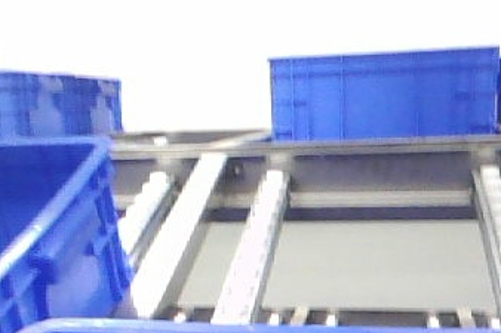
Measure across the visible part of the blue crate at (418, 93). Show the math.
True size ≈ 41.1 cm
Edge pixels: (273, 101), (495, 90)
Size in the image = √((495 − 273)² + (101 − 90)²) = 222 px
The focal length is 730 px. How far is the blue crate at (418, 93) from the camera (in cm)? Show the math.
Depth = focal length × true size ÷ size in the image = 730 × 41.1 ÷ 222 = 135.1 cm
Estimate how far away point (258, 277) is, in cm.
82.9
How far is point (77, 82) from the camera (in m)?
1.761
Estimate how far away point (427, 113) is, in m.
1.379
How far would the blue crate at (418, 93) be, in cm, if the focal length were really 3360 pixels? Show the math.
Depth = focal length × true size ÷ size in the image = 3360 × 41.1 ÷ 222 = 622.1 cm
